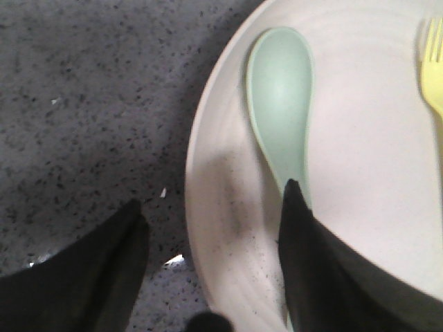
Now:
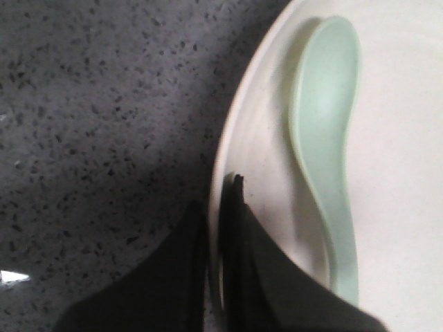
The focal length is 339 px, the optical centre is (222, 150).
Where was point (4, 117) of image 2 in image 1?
[54, 99]
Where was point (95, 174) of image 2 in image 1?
[119, 145]
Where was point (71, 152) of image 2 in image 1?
[102, 127]
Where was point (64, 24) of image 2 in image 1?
[100, 32]
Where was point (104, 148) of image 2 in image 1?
[127, 125]
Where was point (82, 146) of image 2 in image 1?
[110, 123]
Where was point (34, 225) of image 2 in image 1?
[73, 181]
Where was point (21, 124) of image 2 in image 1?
[66, 105]
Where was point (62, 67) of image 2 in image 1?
[98, 63]
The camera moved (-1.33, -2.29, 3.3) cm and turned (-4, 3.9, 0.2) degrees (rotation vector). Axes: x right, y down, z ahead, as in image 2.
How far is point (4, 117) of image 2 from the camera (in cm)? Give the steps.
Same point in image 1: (54, 99)
Lens distortion: small
Corrected for the turn = (54, 99) rotated by (4, -3.9, -0.2) degrees = (21, 73)
Parallax in y = 73 − 117 = -44 px
Pixels from centre = 73 − 150 = -77 px
Depth = (focal length × move down − pixels from centre × move ahead) / parallax = (339 × (-2.29) − (-77) × 3.3) / (-44) = (-776.31 − (-254.1)) / (-44) = -522.21 / (-44) = 11.9 cm
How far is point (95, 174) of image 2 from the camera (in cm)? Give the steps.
Same point in image 1: (119, 145)
Lens distortion: small
Corrected for the turn = (119, 145) rotated by (4, -3.9, -0.2) degrees = (93, 121)
Parallax in y = 121 − 174 = -53 px
Pixels from centre = 121 − 150 = -29 px
Depth = (focal length × move down − pixels from centre × move ahead) / parallax = (339 × (-2.29) − (-29) × 3.3) / (-53) = (-776.31 − (-95.7)) / (-53) = -680.61 / (-53) = 12.8 cm
